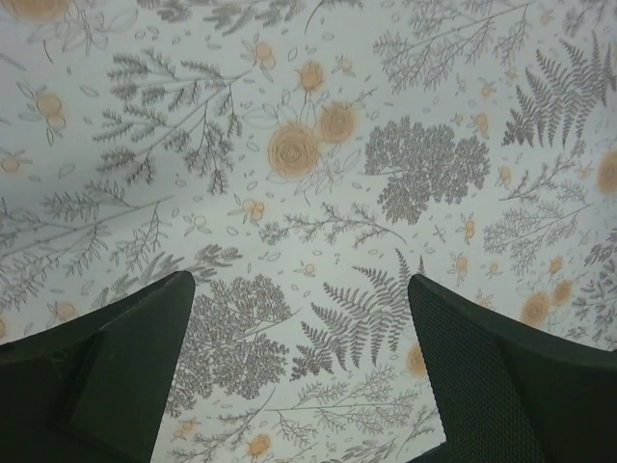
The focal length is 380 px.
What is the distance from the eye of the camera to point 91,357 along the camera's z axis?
0.261 ft

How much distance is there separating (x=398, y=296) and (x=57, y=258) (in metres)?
0.27

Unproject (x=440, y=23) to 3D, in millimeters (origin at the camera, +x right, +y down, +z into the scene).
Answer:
(112, -170, 301)

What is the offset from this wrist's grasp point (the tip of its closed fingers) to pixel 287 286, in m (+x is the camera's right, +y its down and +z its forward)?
(-0.009, 0.023, 0.153)

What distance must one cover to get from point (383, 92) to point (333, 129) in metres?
0.05

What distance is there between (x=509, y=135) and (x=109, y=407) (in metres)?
0.38

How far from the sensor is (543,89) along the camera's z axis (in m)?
0.35

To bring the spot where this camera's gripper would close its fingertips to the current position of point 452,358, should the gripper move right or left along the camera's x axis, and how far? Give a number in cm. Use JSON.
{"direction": "right", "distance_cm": 4.4}

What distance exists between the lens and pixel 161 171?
0.25 meters

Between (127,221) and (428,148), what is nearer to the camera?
(127,221)

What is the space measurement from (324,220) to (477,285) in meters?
0.18

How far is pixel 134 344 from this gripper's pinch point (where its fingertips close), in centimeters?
6.6

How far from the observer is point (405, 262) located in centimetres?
33.7

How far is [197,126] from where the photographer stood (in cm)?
25.5

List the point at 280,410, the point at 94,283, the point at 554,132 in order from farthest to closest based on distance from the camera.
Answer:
the point at 554,132 > the point at 280,410 > the point at 94,283

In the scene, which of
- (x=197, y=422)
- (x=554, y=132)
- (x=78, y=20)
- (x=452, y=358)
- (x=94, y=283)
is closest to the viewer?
(x=452, y=358)

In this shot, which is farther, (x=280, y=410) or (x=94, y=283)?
(x=280, y=410)

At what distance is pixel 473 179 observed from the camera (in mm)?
344

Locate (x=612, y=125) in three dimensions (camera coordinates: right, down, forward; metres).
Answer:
(0.328, -0.115, 0.393)

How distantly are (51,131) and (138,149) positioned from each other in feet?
0.16

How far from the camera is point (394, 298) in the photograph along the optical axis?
341mm

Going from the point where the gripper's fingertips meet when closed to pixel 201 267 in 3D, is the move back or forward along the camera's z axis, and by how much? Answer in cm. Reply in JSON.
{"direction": "forward", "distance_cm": 12.6}

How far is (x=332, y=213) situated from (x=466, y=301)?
197 millimetres

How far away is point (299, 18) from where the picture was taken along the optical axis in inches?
10.34

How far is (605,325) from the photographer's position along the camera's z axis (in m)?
0.46

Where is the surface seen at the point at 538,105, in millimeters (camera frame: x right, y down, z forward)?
(224, -122, 353)

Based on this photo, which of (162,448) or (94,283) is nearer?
(94,283)
